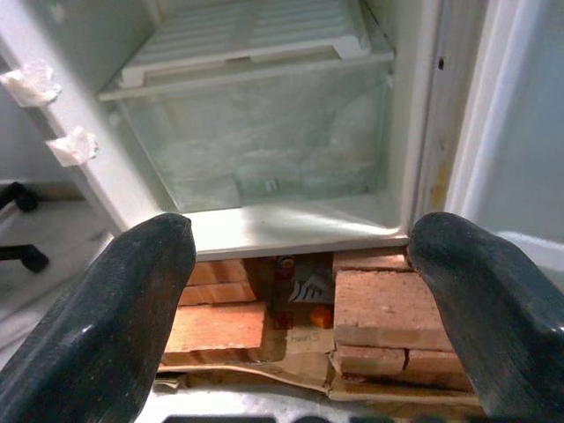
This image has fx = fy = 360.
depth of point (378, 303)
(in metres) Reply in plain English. In this image, the depth of point (378, 303) is roughly 0.499 metres.
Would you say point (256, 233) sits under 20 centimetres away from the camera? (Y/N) N.
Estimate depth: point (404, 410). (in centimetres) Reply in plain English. Measured from the camera, point (404, 410) is 56.1 centimetres away.
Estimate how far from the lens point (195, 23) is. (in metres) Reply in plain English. Relative to the camera, point (195, 23) sits at a depth of 0.551 metres.
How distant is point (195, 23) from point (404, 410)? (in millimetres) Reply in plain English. The actual distance between point (404, 410) and point (195, 23) is close to 692 millimetres.
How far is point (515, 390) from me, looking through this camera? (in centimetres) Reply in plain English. Measured from the camera, point (515, 390) is 6.3 centimetres away.
